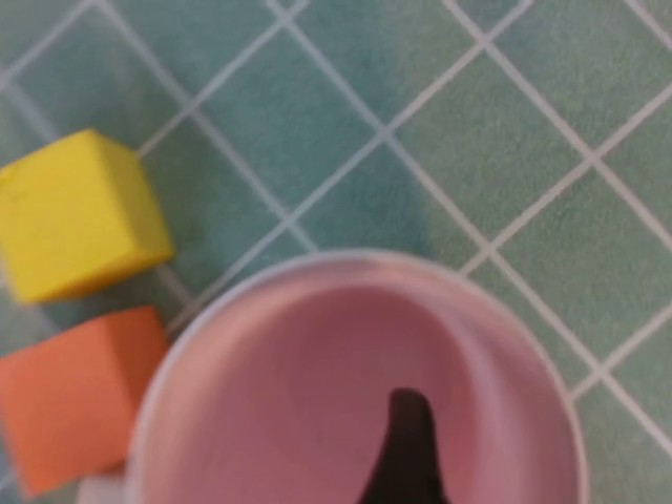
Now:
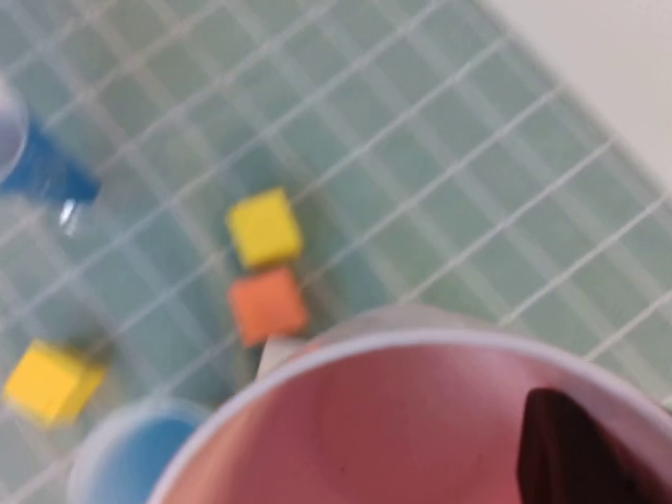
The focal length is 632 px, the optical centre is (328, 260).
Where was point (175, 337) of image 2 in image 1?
out of view
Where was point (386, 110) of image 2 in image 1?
out of view
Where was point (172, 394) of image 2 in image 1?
out of view
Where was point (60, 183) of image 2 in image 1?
out of view
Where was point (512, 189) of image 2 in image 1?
[565, 79]
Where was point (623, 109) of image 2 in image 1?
out of view
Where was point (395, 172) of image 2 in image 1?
[332, 70]
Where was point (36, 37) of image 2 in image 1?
out of view
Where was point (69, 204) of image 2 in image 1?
out of view
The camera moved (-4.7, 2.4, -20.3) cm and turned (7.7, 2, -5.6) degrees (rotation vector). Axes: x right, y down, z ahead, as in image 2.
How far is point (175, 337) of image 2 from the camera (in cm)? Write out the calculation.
Same point in image 1: out of view, so can't triangulate
Depth by eye ≈ 42.1 cm
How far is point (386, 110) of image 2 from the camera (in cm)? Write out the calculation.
Same point in image 1: out of view, so can't triangulate
Depth by eye ≈ 44.2 cm
